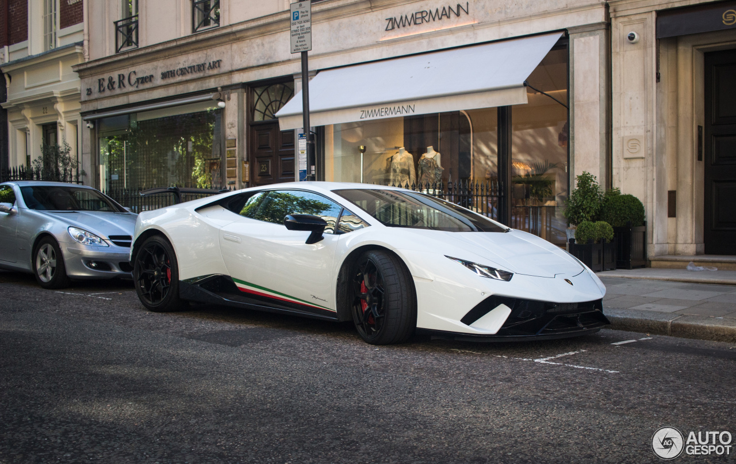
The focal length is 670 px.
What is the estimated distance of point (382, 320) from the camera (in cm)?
491

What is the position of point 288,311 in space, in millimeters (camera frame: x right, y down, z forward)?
(-657, 662, 5547)

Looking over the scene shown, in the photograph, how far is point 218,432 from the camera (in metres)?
3.10

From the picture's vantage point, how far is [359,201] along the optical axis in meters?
5.57

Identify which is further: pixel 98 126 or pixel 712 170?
pixel 98 126

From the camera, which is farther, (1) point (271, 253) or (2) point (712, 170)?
(2) point (712, 170)

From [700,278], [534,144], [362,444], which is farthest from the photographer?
[534,144]

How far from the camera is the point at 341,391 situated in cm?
378

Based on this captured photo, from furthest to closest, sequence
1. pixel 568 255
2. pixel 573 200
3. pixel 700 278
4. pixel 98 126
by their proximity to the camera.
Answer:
pixel 98 126, pixel 573 200, pixel 700 278, pixel 568 255

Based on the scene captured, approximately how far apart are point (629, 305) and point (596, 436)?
3.84 m

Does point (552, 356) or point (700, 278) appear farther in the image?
point (700, 278)

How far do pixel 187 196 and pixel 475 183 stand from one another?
7870 mm

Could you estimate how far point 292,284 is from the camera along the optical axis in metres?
5.50

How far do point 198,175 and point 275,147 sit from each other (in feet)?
9.19

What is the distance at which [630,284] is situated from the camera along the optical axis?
8281 millimetres

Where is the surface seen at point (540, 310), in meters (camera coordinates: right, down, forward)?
(1.18, 0.54, 4.57)

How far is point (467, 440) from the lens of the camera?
3.00 metres

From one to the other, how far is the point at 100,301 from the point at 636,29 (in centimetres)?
876

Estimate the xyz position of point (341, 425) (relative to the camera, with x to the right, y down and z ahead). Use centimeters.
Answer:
(-13, 93, 320)

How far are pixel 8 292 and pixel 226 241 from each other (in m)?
3.76

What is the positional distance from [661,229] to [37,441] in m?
9.83

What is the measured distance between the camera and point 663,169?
10.6m

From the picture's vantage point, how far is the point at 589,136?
11016mm
